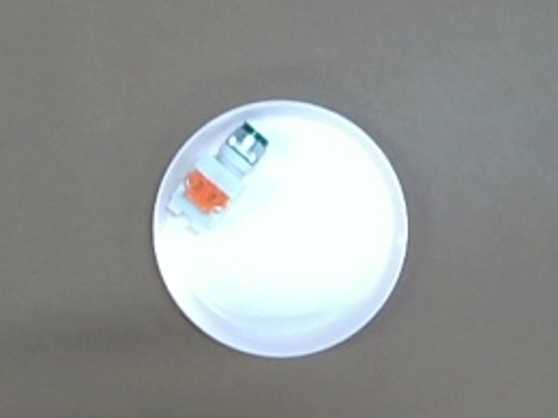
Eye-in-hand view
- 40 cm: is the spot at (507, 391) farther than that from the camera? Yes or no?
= Yes
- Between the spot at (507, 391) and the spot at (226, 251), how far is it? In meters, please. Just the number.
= 0.238
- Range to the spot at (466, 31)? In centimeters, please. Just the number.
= 62.0
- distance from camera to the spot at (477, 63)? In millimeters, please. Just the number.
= 620
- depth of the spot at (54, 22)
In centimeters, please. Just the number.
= 62.9
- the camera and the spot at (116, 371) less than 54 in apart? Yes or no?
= Yes
